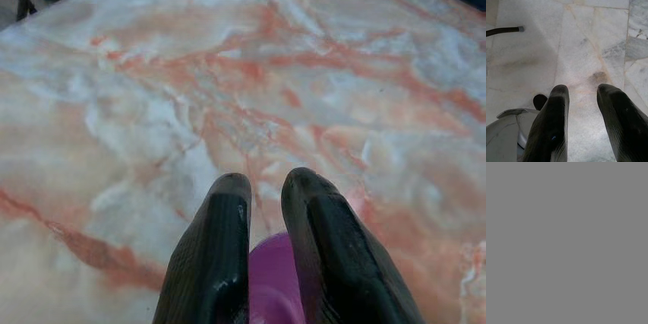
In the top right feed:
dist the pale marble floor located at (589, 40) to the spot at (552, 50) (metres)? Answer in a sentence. The distance separating the pale marble floor located at (589, 40) and the spot at (552, 50) is roughly 0.19 metres.
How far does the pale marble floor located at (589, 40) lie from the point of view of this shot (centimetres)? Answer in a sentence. Along the camera's viewing axis, the pale marble floor located at (589, 40) is 67 centimetres out.
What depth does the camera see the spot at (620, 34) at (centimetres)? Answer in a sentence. The distance between the lens and the spot at (620, 34) is 67 centimetres.
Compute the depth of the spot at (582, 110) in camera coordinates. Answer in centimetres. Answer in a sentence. From the lens, the spot at (582, 110) is about 65 centimetres away.
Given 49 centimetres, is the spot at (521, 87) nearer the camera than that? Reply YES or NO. NO
